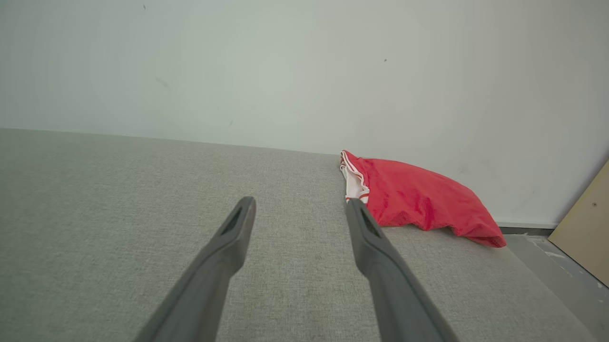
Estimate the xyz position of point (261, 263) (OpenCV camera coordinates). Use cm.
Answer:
(-3.8, 8.6, 21.7)

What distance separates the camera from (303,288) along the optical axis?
204mm

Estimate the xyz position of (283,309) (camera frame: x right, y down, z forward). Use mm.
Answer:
(-15, 112, 187)

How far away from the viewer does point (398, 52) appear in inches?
22.28

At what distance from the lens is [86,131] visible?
611 millimetres

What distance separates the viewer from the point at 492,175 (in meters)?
0.76

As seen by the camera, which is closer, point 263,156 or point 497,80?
point 263,156

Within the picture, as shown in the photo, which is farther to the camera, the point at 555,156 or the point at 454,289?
the point at 555,156

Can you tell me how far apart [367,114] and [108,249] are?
596 mm

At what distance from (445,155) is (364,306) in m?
0.66

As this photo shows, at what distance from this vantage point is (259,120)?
2.055 ft

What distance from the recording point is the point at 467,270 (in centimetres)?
25.4

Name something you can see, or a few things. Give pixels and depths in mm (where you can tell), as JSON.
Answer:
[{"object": "tan board", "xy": [583, 228]}, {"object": "folded garment", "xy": [418, 199], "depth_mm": 316}]

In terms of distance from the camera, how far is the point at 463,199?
0.33 m

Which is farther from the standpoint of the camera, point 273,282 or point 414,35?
point 414,35

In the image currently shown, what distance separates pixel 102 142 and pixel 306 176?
36.0cm

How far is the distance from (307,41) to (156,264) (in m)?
0.53

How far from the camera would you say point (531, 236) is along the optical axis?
92.9 centimetres
